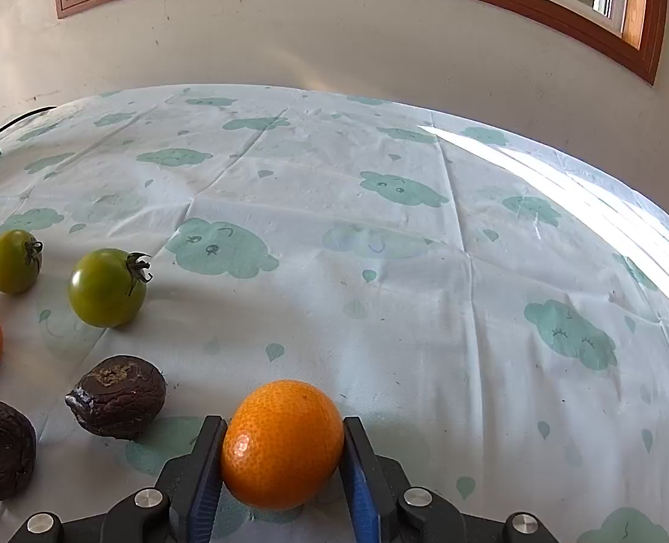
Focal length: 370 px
By my estimate, the spot at x=240, y=23 is 0.703 m from the camera.
Taking depth into account, the spot at x=92, y=240 and the spot at x=369, y=492 are 0.211 m apart.
Of the spot at x=369, y=492 and the spot at x=271, y=84, the camera is closer to the spot at x=369, y=492.
The estimated distance from the spot at x=296, y=440 to the spot at x=240, y=23 is 0.901 m.
Between the spot at x=491, y=69 and the spot at x=296, y=440, the object deeper in the scene is the spot at x=491, y=69.
